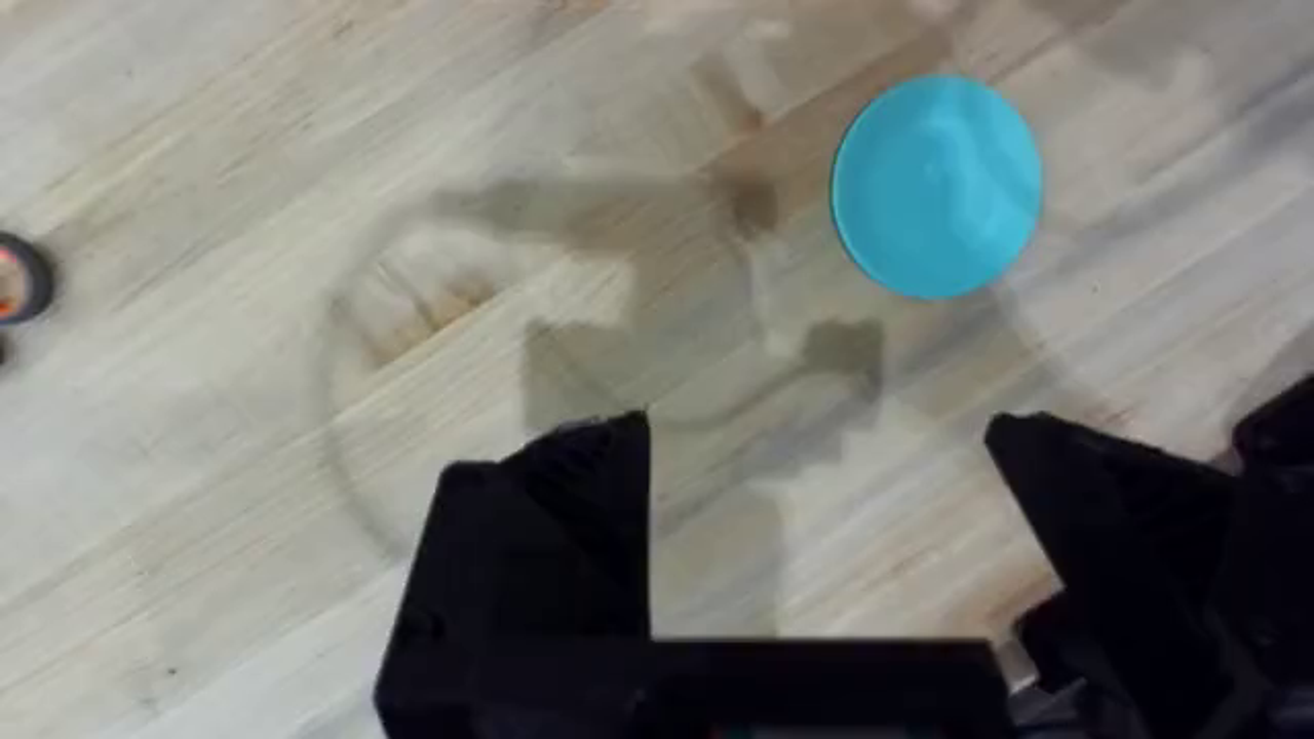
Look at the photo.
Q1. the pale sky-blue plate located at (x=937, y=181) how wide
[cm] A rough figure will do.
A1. approximately 11 centimeters

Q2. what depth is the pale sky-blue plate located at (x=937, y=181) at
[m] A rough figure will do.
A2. approximately 0.40 meters

